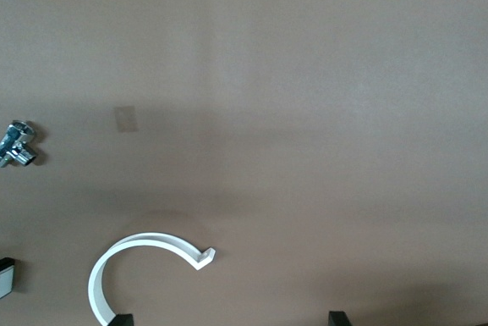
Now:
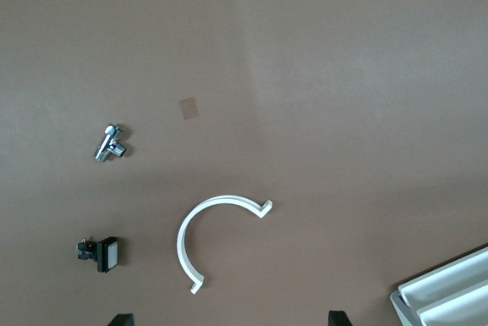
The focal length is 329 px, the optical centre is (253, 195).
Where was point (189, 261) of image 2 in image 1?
[106, 302]
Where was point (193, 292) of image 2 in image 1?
out of view
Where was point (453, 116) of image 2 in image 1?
[449, 188]
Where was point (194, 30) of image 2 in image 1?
[146, 18]
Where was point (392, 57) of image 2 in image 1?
[393, 104]
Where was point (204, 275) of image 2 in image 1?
hidden
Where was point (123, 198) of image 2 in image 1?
[26, 215]
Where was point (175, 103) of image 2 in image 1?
[108, 110]
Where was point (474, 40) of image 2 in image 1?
out of view
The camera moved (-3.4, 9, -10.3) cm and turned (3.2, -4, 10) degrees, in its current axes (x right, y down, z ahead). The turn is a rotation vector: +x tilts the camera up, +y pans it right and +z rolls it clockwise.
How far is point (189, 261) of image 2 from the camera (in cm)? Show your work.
Match in image 1: (106, 302)
Lens distortion: small
Without the rotation = (106, 302) rotated by (-3.2, 4, -10) degrees = (152, 342)
Shift in y = 342 - 261 = 81 px
Pixels from centre = 342 - 195 = 147 px
Depth = (focal length × move down - pixels from centre × move ahead) / shift = (329 × 9 - 147 × (-10.3)) / 81 = (2961 - (-1514.1)) / 81 = 4475.1 / 81 = 55.2 cm
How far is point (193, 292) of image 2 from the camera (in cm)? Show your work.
Match in image 1: out of view, so can't triangulate
Depth by eye ≈ 54.2 cm
